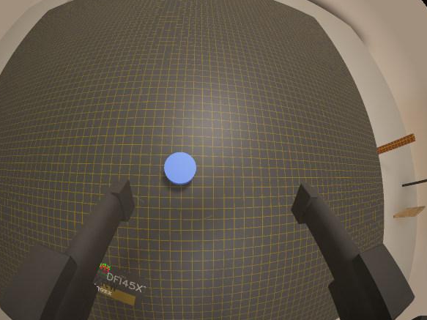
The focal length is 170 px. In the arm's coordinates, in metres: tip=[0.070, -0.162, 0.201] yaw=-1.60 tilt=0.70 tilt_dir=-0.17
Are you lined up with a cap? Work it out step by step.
Cap: pixel (180, 168)
Where the gripper would land if lowered straight down: (197, 201)
Offset right in the image ≈ -0.023 m
Offset up in the image ≈ 0.039 m
Image right, in the arm's axes = (cos(yaw), sin(yaw)) = (cos(-1.60), sin(-1.60)) = (-0.029, -1.000)
Image up, in the arm's axes = (-sin(yaw), cos(yaw)) = (1.000, -0.029)
Move = offset right · image right + offset up · image up = -0.023 · (-0.029, -1.000) + 0.039 · (1.000, -0.029) = (0.040, 0.022) m
New position = tip + move = (0.070, -0.162) + (0.040, 0.022) = (0.110, -0.140) m
Length of the move = √(0.040² + 0.022²) = 0.046 m
Lined up (within 0.02 m)? 0.046 ≥ 0.02, so no
